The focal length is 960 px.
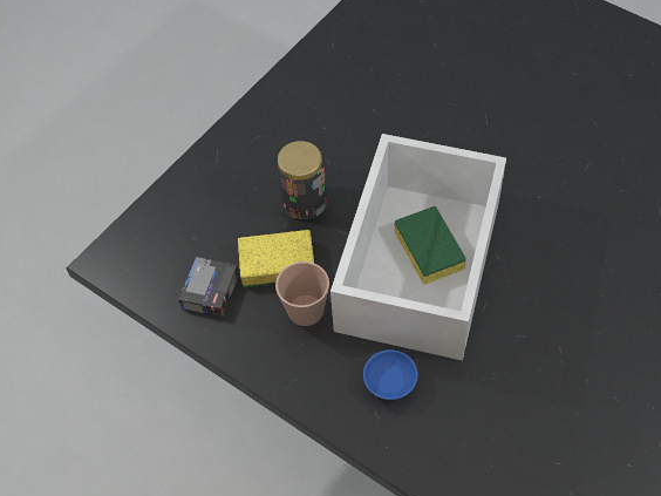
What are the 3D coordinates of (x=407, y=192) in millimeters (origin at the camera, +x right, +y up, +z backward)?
(128, 92, -1605)

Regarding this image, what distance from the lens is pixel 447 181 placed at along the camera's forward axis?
155.7cm

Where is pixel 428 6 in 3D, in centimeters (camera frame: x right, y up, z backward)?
(18.8, 46.5, -185.2)

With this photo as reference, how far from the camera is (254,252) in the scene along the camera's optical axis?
59.66 inches

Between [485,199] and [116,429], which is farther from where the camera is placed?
[116,429]

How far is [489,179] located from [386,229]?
0.18m

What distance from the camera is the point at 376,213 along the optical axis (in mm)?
1557

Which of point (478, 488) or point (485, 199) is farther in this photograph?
point (485, 199)

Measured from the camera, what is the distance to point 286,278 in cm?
145.6

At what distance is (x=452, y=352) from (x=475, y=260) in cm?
14.3

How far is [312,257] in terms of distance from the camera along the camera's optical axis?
1.51 metres

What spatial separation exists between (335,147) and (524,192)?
0.33 metres

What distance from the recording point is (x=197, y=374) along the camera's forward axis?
2.36m

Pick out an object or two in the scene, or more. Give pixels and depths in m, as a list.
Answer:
- box (209,286): 1.493 m
- cup (302,291): 1.496 m
- sponge (429,245): 1.509 m

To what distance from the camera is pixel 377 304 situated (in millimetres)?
1363

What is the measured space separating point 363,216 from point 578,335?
374mm

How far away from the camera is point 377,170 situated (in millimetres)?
1486

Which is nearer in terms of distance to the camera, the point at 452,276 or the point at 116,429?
the point at 452,276
